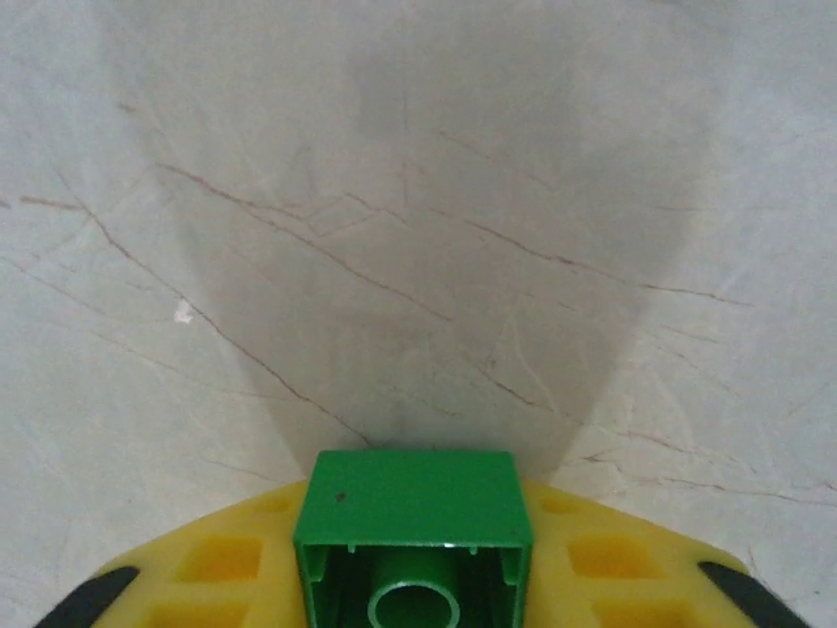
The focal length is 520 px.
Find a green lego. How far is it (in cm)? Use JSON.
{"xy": [411, 539], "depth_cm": 6.6}
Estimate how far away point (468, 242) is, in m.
0.076
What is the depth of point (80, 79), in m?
0.072
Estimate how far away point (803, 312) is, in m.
0.075
